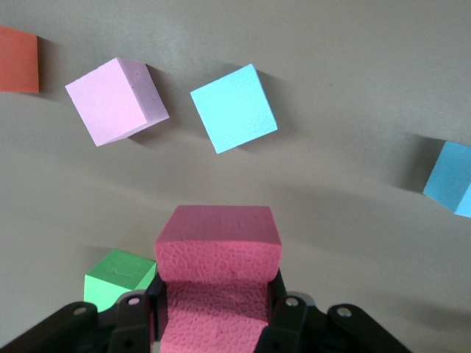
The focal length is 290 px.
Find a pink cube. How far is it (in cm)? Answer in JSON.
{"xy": [116, 100], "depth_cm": 26.3}
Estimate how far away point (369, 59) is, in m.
0.28
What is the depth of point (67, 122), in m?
0.34
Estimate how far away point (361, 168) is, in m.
0.31
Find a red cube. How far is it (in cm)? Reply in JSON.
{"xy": [218, 254], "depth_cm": 12.8}
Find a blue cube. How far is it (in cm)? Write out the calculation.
Pixel: (234, 107)
Edge pixels: (221, 78), (248, 141)
Apparent span = √((248 - 221)² + (141 - 78)²) = 69 px
Physical span ≈ 5.9 cm
Distance = focal length · physical span / apparent span = 290 · 5.9 / 69 = 24.8 cm
